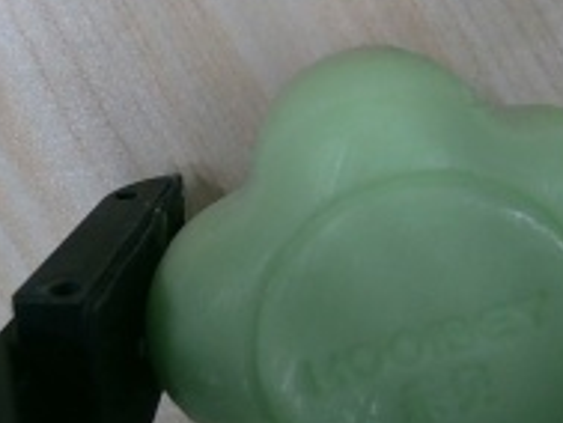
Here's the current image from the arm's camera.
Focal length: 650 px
- Let me check the distance from the green flower-shaped soap at x=412, y=320 to the spot at x=445, y=201.
- 12 mm.
- Distance from camera to the spot at x=221, y=174: does it exceed 200 mm?
- No.
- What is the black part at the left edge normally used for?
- Gripping objects
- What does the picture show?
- A green, flower-shaped object that looks like a bar of soap sits on a light wood-grain surface, with a black gripper finger beside it.
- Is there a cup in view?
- No, there is no cup in view.
- Given the spot at x=67, y=186 and the spot at x=445, y=201, return the one farther from the camera.
- The spot at x=67, y=186.
